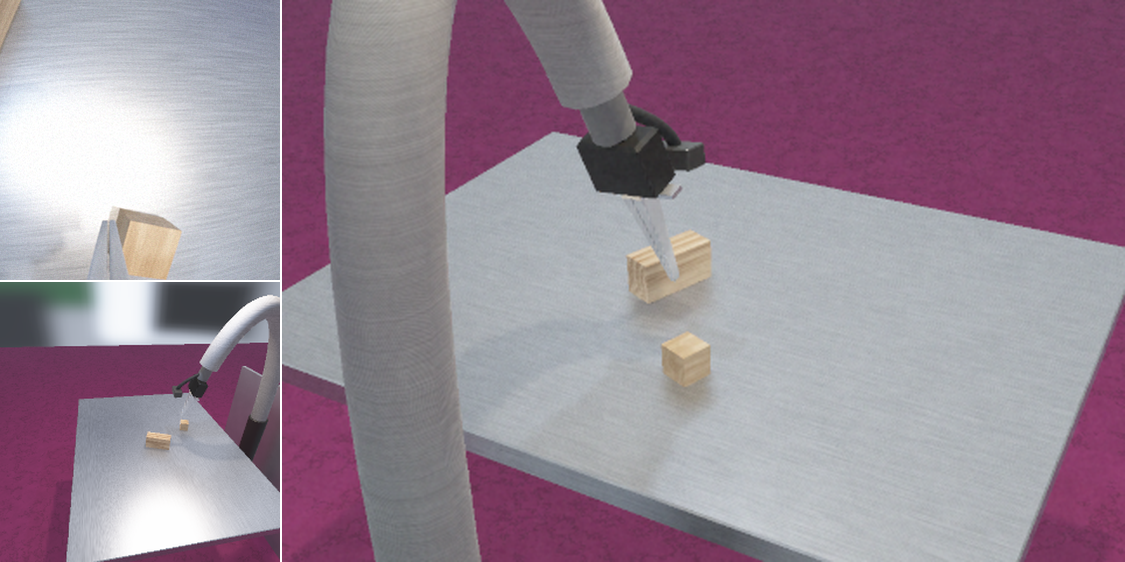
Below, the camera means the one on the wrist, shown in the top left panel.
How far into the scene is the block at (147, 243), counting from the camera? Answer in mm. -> 169
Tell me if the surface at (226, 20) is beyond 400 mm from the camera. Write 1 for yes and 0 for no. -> 0
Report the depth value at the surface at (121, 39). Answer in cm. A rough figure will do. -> 21
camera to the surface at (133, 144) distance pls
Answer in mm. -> 205
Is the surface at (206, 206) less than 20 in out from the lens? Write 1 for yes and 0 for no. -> 1
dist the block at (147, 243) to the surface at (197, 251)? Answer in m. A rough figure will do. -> 0.07
